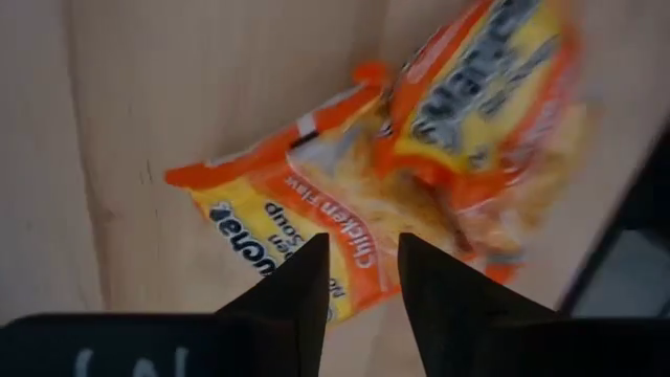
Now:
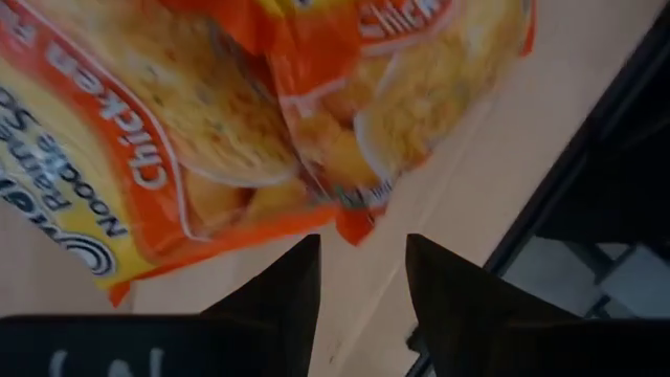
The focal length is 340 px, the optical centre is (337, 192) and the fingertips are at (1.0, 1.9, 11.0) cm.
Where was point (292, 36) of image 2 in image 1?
[465, 182]
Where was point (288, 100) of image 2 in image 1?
[459, 211]
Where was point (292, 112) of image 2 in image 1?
[462, 217]
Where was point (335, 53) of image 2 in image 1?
[492, 188]
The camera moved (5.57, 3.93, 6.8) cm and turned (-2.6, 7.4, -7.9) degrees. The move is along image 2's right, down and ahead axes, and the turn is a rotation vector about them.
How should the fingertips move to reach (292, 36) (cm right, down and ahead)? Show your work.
Same point in image 1: (465, 182)
Lens distortion: small
Corrected for the turn = (465, 182) rotated by (2.6, -7.4, 7.9) degrees = (418, 181)
Parallax in y = 181 - 36 = 145 px
Pixels from centre = 181 - 192 = -11 px
Depth = (focal length * move down - pixels from centre * move ahead) / parallax = (340 * 3.93 - (-11) * 6.8) / 145 = (1336.2 - (-74.8)) / 145 = 1411 / 145 = 9.7 cm
Right of the camera = (x - centre x) * depth / focal length = (292 - 337) * 9.7 / 340 = -1.3 cm
Down from the camera = (y - centre y) * depth / focal length = (36 - 192) * 9.7 / 340 = -4.5 cm
From the fingertips = (right, down, depth) - fingertips = (-1.3, -4.5, 9.7) - (1.0, 1.9, 11.0) = (-2.3, -6.4, -1.3) cm
Between the fingers? no
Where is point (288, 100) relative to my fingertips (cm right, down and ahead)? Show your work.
Same point in image 1: (459, 211)
Lens distortion: small
Corrected for the turn = (459, 211) rotated by (2.6, -7.4, 7.9) degrees = (409, 208)
Parallax in x = 409 - 288 = 121 px
Pixels from centre = 409 - 337 = 72 px
Depth = (focal length * move right - pixels from centre * move ahead) / parallax = (340 * 5.57 - 72 * 6.8) / 121 = (1893.8 - 489.6) / 121 = 1404.2 / 121 = 11.6 cm
Right of the camera = (x - centre x) * depth / focal length = (288 - 337) * 11.6 / 340 = -1.7 cm
Down from the camera = (y - centre y) * depth / focal length = (100 - 192) * 11.6 / 340 = -3.1 cm
From the fingertips = (right, down, depth) - fingertips = (-1.7, -3.1, 11.6) - (1.0, 1.9, 11.0) = (-2.7, -5.0, 0.6) cm
Between the fingers? no
